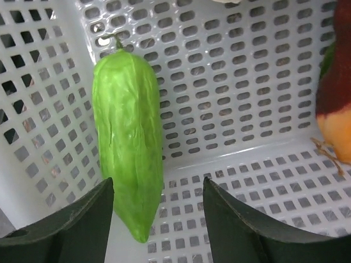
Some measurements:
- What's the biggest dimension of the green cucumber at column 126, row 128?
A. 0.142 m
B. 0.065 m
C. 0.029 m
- A
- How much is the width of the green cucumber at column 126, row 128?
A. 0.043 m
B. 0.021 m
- A
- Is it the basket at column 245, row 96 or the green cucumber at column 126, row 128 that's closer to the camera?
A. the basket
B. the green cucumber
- B
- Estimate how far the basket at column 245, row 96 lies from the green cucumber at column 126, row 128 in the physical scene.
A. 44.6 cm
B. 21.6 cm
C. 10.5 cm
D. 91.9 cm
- C
